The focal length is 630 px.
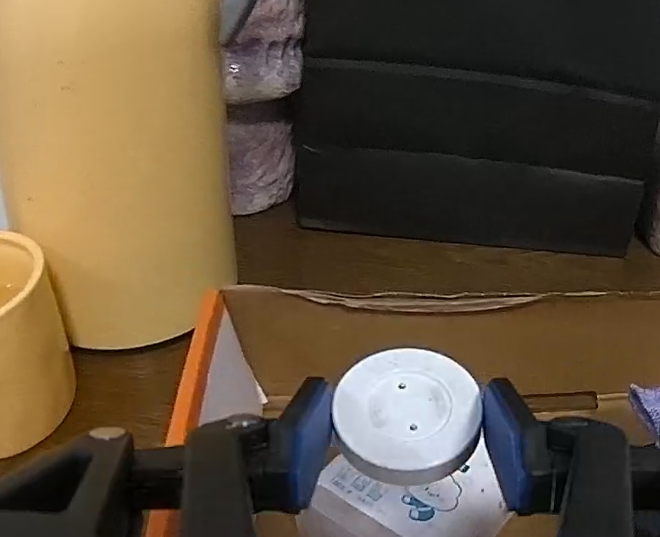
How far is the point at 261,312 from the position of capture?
0.278m

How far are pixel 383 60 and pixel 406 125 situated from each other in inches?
1.89

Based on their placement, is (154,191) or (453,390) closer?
(453,390)

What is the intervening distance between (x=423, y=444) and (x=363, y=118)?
33.2 centimetres

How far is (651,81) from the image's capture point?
0.375 m

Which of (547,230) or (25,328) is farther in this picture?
(547,230)

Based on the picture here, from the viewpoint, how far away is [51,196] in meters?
0.296

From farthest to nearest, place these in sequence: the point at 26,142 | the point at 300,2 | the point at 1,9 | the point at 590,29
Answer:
the point at 300,2 > the point at 590,29 > the point at 26,142 > the point at 1,9

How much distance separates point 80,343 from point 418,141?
0.261 meters

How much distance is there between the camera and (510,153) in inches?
16.72

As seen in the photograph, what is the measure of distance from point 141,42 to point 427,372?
21.5cm

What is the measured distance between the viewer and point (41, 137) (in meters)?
0.282

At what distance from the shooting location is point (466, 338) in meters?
0.285

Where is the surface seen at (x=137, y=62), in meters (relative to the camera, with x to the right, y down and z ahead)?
(-0.093, -0.096, 0.278)

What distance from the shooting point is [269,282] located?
418mm

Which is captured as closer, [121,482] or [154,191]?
[121,482]

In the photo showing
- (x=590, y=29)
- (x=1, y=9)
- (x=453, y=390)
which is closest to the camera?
(x=453, y=390)

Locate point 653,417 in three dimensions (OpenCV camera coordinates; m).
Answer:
(0.131, 0.063, 0.229)

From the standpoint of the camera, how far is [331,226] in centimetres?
47.0

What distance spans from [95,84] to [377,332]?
17.5 centimetres

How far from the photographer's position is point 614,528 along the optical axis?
66mm

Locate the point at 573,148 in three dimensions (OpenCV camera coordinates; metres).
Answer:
(0.169, -0.084, 0.413)

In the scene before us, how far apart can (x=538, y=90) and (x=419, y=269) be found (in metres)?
0.149
